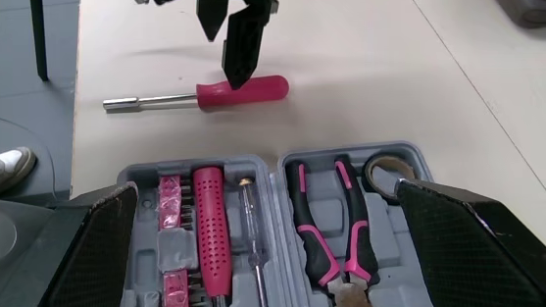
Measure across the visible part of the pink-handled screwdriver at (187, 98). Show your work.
Real size ≈ 17.5 cm
Endpoints: (105, 108), (288, 86)
Size in pixels = sqrt((288 - 105)^2 + (108 - 86)^2) = 184 px
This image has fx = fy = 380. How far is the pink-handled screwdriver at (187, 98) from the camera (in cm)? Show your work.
Depth = focal length * real size / size in pixels = 380 * 17.5 / 184 = 36.1 cm
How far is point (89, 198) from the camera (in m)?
0.080
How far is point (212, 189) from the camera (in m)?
0.299
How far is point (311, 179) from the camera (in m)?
0.310
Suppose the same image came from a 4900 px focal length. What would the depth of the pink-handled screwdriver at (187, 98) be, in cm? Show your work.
Depth = focal length * real size / size in pixels = 4900 * 17.5 / 184 = 466.0 cm
